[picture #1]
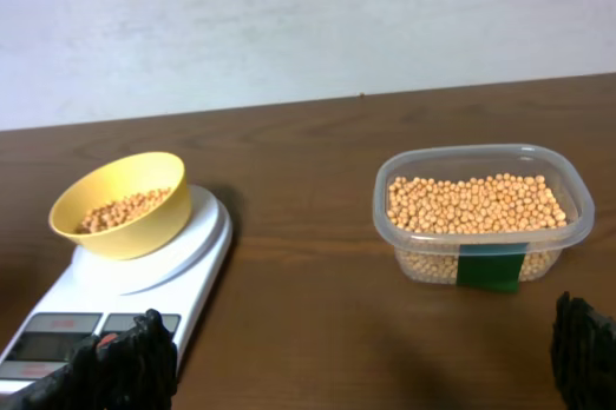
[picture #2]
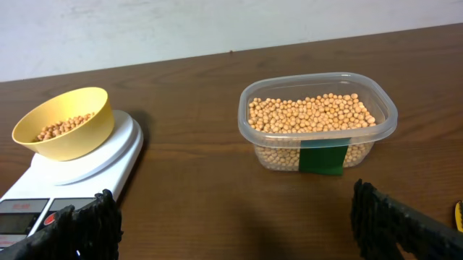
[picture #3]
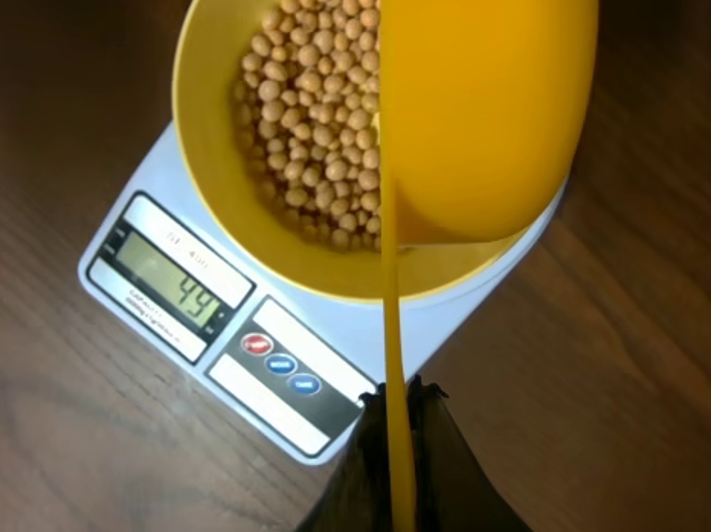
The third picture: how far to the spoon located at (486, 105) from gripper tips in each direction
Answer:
right by 1.8 cm / up by 5.8 cm / forward by 2.6 cm
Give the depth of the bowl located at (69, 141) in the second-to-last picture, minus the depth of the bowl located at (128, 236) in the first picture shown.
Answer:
-4.1 cm
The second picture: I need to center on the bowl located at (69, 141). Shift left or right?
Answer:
left
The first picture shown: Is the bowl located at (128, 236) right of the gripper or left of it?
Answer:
left
